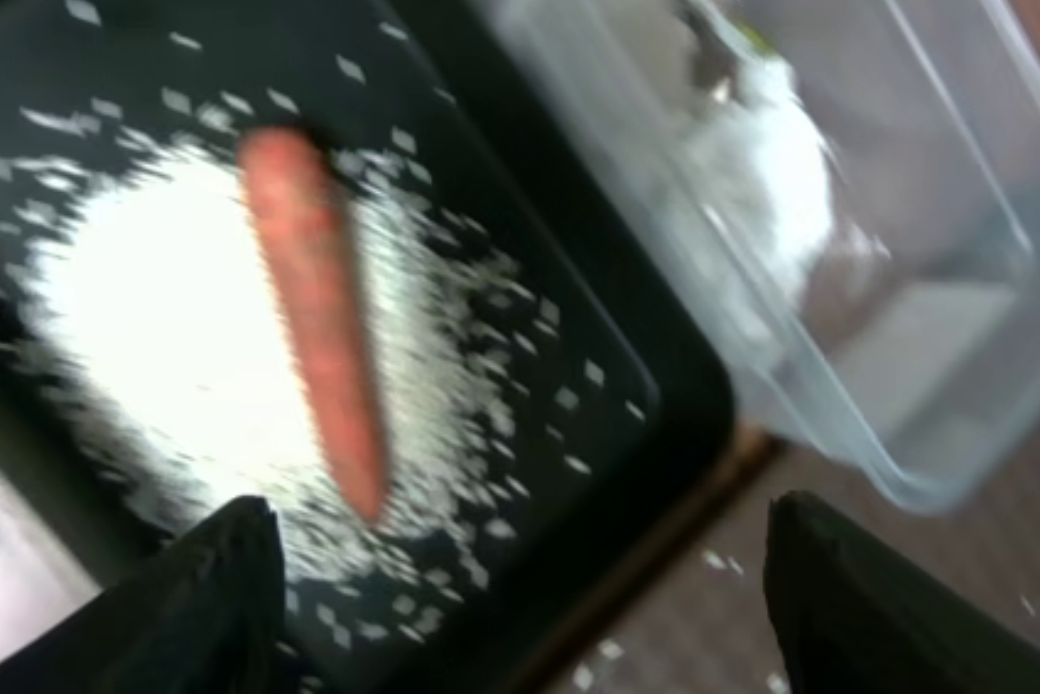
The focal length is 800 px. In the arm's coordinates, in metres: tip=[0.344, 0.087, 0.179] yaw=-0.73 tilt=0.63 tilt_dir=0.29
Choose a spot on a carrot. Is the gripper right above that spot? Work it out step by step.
Carrot: pixel (315, 342)
Going straight down, the gripper lands at: (321, 396)
Offset right in the picture ≈ -0.002 m
Offset up in the picture ≈ 0.017 m
Picture right, in the arm's axes = (cos(yaw), sin(yaw)) = (cos(-0.73), sin(-0.73)) = (0.745, -0.667)
Picture up, in the arm's axes = (-sin(yaw), cos(yaw)) = (0.667, 0.745)
Move = offset right × picture right + offset up × picture up = -0.002 × (0.745, -0.667) + 0.017 × (0.667, 0.745) = (0.010, 0.014) m
New position = tip + move = (0.344, 0.087) + (0.010, 0.014) = (0.354, 0.101) m
Distance to move = √(0.010² + 0.014²) = 0.017 m
Lined up (within 0.02 m)? 0.017 < 0.02, so yes
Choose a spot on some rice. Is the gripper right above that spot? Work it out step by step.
Rice: pixel (168, 342)
Going straight down, the gripper lands at: (321, 396)
Offset right in the picture ≈ -0.047 m
Offset up in the picture ≈ 0.016 m
Picture right, in the arm's axes = (cos(yaw), sin(yaw)) = (cos(-0.73), sin(-0.73)) = (0.745, -0.667)
Picture up, in the arm's axes = (-sin(yaw), cos(yaw)) = (0.667, 0.745)
Move = offset right × picture right + offset up × picture up = -0.047 × (0.745, -0.667) + 0.016 × (0.667, 0.745) = (-0.024, 0.043) m
New position = tip + move = (0.344, 0.087) + (-0.024, 0.043) = (0.320, 0.130) m
Distance to move = √((-0.024)² + 0.043²) = 0.049 m
Lined up (within 0.02 m)? 0.049 ≥ 0.02, so no
